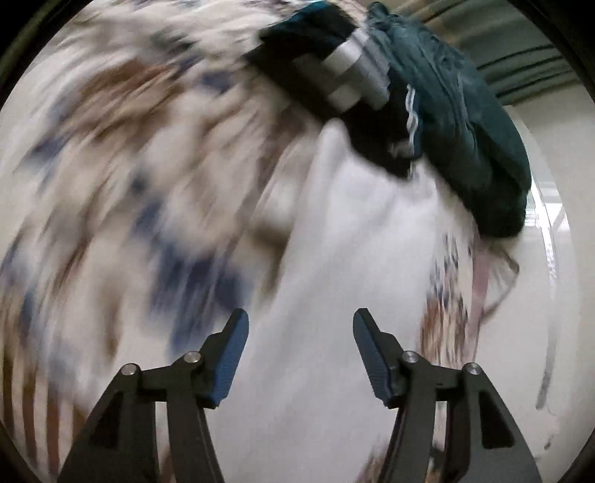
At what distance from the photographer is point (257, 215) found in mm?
204

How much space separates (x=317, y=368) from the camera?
200mm

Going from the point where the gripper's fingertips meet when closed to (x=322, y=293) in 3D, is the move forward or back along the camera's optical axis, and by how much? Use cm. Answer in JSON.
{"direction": "forward", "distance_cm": 9.0}

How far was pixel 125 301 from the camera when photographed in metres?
0.121

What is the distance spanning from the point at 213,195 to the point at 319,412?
0.233 meters

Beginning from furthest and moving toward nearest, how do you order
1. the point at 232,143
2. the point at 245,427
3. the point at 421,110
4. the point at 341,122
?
the point at 421,110
the point at 341,122
the point at 232,143
the point at 245,427

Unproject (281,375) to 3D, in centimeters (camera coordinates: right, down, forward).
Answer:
(-1.6, 10.9, 17.6)

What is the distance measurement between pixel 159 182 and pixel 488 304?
0.911m

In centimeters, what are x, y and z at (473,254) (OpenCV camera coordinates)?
(59.3, 1.3, 60.5)

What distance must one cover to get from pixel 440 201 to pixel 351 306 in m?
0.431

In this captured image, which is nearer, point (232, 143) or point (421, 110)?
point (232, 143)

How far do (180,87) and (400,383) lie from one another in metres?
0.296

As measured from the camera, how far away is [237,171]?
0.654 ft

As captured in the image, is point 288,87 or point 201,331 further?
point 288,87

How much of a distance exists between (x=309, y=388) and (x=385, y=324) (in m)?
0.138

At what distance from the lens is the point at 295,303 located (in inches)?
7.98

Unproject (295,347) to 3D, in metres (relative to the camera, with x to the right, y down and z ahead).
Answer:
(-0.004, 0.087, 0.191)

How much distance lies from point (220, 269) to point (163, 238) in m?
0.052

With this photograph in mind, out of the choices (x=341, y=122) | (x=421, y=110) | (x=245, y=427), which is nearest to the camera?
(x=245, y=427)

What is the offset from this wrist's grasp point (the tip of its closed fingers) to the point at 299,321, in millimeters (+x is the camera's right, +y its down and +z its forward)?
(0, 29, 69)

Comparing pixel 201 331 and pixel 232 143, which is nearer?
pixel 201 331

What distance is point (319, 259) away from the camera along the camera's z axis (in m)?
0.225

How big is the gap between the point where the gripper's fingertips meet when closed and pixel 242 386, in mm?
92

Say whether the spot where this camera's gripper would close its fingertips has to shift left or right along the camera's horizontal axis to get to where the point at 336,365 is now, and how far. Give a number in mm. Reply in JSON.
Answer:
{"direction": "right", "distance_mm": 39}

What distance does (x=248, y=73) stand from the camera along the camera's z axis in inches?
8.84

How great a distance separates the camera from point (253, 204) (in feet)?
0.666

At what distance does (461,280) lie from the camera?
497 mm
